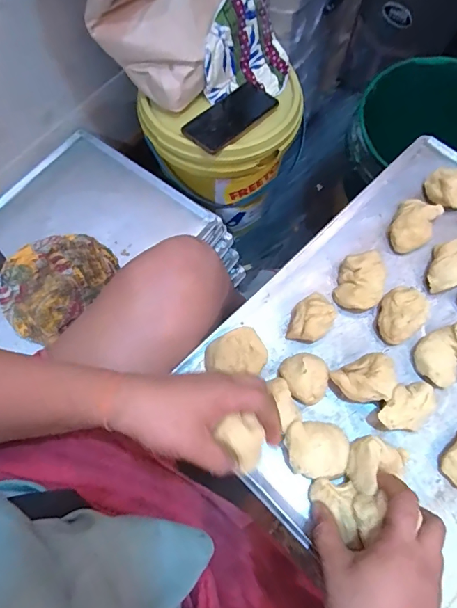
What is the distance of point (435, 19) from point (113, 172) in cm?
79.6

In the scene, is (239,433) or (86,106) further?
(86,106)

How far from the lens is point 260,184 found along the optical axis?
0.807 meters

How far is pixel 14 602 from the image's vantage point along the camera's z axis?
0.647ft

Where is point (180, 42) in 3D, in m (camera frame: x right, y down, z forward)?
(-0.072, -0.397, 0.637)

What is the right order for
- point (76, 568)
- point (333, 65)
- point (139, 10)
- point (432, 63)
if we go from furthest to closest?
point (333, 65) → point (432, 63) → point (139, 10) → point (76, 568)

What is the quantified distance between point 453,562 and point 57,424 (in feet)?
1.178

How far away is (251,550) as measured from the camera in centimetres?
52.6

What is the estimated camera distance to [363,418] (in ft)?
1.377

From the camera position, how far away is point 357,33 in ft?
3.183

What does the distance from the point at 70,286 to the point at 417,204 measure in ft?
1.716

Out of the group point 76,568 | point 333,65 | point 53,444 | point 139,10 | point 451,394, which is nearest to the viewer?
point 76,568

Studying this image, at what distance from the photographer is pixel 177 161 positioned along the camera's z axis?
71.2 cm

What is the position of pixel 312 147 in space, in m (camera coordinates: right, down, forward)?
(0.212, -0.396, 1.057)

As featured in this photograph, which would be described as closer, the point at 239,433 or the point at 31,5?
the point at 239,433

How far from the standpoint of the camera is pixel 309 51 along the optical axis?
838 millimetres

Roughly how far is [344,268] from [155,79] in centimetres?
44.7

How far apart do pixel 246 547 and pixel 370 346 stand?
0.995ft

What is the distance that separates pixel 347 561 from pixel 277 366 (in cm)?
18.2

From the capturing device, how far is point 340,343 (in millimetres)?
447

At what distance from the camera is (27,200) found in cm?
75.0

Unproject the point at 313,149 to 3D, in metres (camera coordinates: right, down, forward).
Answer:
(0.214, -0.389, 1.054)

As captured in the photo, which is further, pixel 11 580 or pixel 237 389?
pixel 237 389
